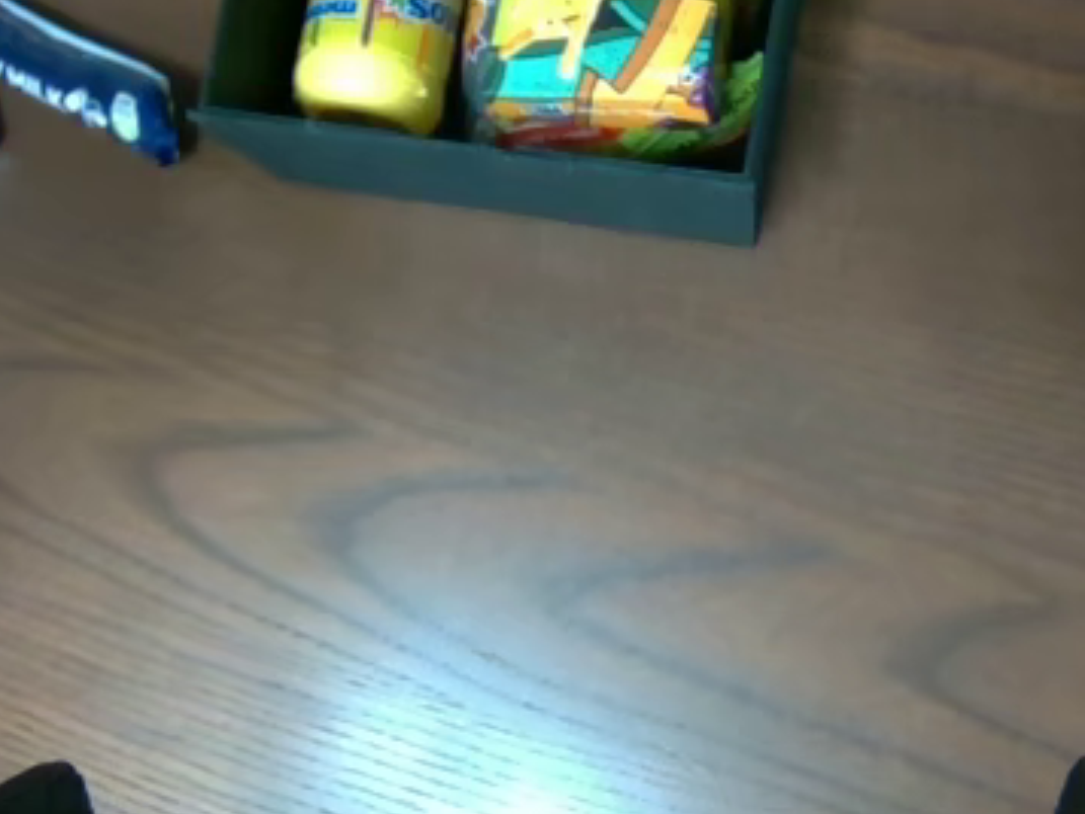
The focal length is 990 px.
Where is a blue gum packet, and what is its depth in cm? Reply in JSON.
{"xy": [86, 80], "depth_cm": 40.9}
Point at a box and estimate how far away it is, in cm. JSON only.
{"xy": [679, 201], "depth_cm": 34.7}
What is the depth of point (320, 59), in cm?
35.3
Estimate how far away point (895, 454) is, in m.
0.375
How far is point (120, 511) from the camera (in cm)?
43.2
